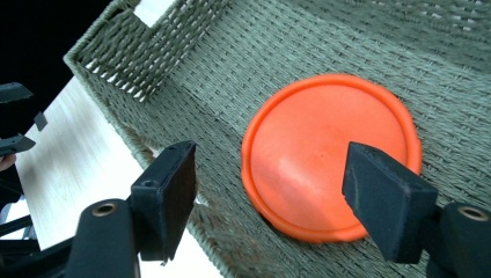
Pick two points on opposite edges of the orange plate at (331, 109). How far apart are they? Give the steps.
Real size ≈ 15.1 cm
Edge pixels: (271, 221), (384, 88)
Size in the image = sqrt((384 - 271)^2 + (221 - 88)^2) = 175 px
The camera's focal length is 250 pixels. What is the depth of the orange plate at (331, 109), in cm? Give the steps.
Depth = focal length * real size / size in the image = 250 * 15.1 / 175 = 21.6 cm
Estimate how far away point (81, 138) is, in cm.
41.2
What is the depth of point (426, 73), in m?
0.22
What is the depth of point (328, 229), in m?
0.20
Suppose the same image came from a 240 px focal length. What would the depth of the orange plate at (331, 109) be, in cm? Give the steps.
Depth = focal length * real size / size in the image = 240 * 15.1 / 175 = 20.7 cm
